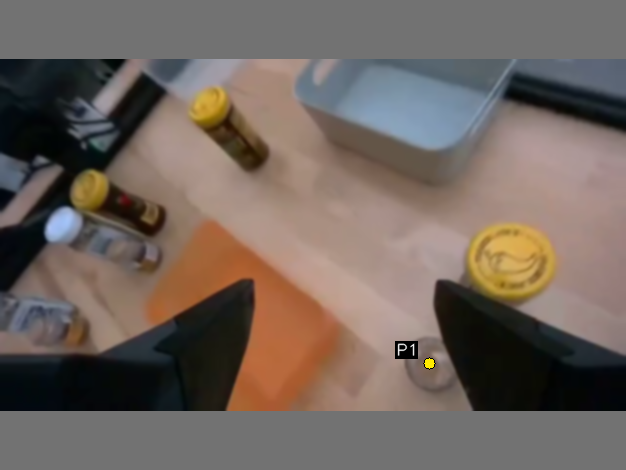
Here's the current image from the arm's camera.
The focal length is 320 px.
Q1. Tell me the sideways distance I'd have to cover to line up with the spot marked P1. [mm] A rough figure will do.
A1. 72 mm right

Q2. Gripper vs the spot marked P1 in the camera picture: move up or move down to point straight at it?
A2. down

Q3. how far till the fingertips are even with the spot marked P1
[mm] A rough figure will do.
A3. 89 mm

